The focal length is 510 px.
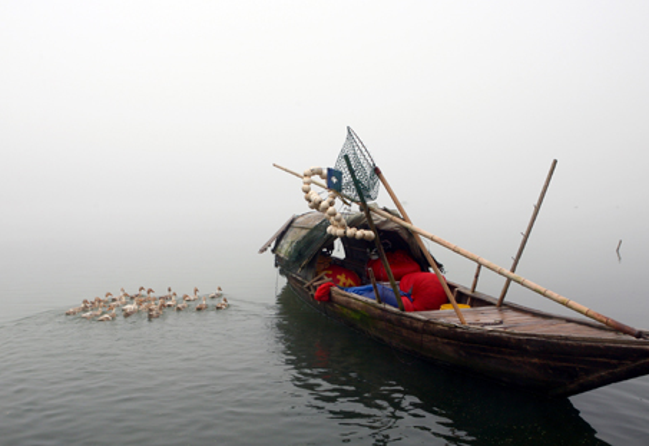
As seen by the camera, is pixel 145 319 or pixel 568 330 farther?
pixel 145 319

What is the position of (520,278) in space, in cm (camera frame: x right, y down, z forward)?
(366, 107, 969)

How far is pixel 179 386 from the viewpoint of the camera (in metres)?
10.5

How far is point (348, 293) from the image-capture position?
14.2 m

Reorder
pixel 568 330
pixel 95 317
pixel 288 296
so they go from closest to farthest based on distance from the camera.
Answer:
pixel 568 330
pixel 95 317
pixel 288 296

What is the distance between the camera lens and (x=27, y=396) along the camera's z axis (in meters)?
9.89

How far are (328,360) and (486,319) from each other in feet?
13.0

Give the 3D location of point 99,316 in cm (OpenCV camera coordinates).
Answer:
(-751, 313, 1667)

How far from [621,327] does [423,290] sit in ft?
17.6

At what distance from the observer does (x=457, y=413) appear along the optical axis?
906 cm

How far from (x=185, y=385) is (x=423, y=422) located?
5.05 metres

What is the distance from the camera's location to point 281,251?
1992 centimetres

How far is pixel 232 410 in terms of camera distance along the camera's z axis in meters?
9.29

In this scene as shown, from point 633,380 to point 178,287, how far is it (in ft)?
64.8

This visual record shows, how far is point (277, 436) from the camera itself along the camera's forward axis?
818cm

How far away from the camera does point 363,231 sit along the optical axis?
13506 mm

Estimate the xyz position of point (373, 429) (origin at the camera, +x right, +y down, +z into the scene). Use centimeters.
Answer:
(82, 350, 848)

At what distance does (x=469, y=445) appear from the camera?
788 centimetres

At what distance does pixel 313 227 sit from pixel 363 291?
141 inches

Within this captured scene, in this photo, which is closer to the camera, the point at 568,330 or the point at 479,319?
the point at 568,330

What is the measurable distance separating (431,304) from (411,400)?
3.55 metres

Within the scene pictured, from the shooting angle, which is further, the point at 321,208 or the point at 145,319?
the point at 145,319

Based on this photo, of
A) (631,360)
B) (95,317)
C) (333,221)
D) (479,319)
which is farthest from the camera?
(95,317)
